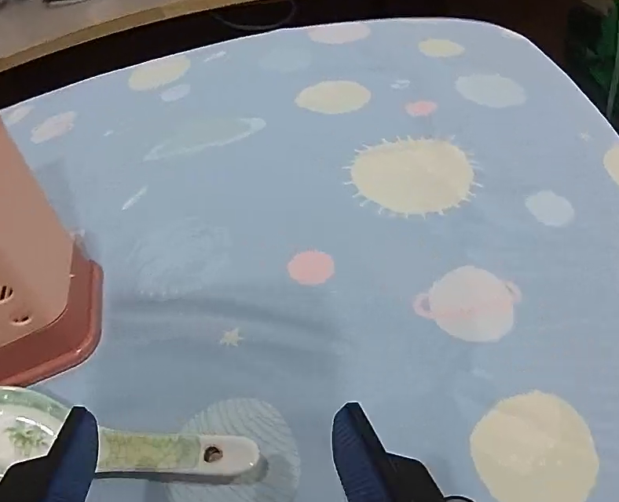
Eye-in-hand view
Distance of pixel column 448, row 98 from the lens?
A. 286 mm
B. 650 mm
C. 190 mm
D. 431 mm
A
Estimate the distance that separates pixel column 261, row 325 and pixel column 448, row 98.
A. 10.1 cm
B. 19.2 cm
B
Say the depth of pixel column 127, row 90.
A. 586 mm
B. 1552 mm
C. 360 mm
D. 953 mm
C
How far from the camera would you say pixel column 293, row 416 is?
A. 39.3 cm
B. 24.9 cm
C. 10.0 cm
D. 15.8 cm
D
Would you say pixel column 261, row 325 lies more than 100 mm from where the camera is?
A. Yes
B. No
A
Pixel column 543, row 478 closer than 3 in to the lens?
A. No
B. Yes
A
